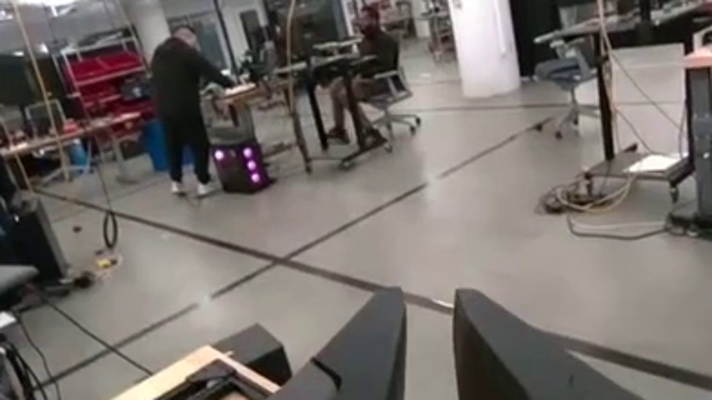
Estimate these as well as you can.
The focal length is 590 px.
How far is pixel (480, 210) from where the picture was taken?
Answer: That's 378.1cm.
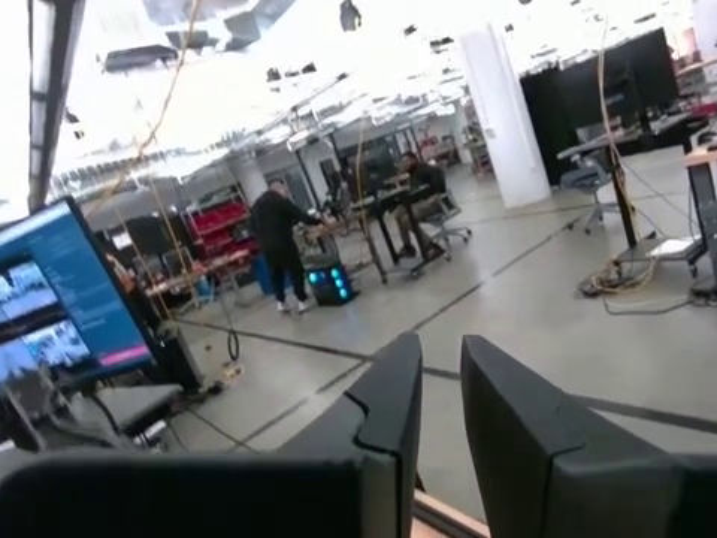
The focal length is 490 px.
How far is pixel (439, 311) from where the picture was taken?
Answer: That's 416.5cm.
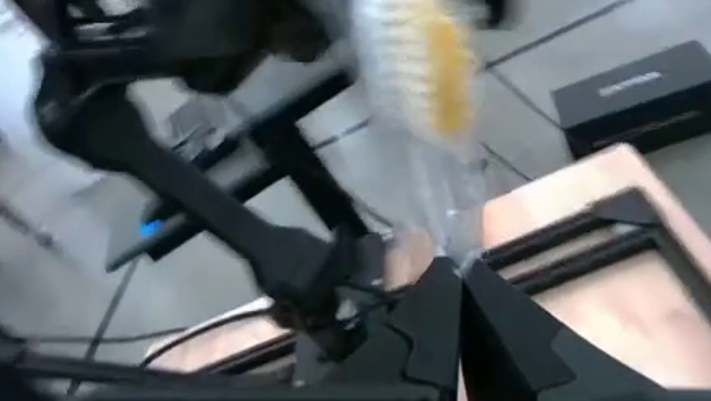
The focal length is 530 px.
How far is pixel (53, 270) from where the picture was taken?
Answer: That's 350.8cm.
